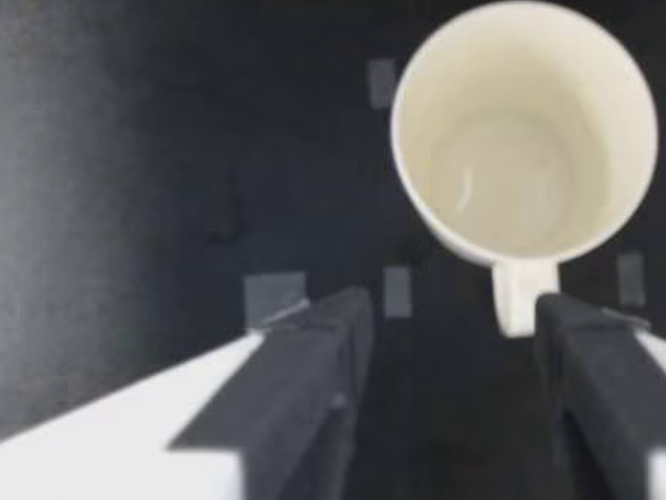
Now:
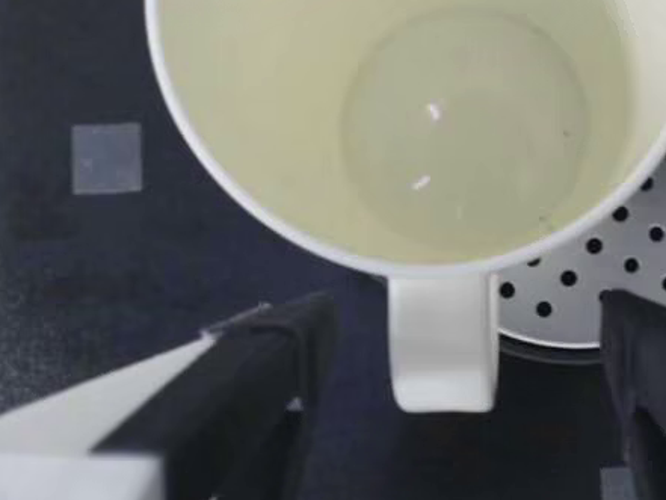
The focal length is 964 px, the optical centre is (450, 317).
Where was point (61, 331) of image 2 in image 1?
out of view
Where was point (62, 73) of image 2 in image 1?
out of view
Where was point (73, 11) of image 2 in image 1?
out of view
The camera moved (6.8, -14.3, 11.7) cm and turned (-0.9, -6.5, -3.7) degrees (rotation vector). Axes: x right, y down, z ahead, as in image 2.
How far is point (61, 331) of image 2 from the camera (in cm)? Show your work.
Same point in image 1: out of view, so can't triangulate
Depth by eye ~ 25.7 cm
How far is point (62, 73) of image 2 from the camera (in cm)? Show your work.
Same point in image 1: out of view, so can't triangulate
Depth by eye ~ 25.8 cm
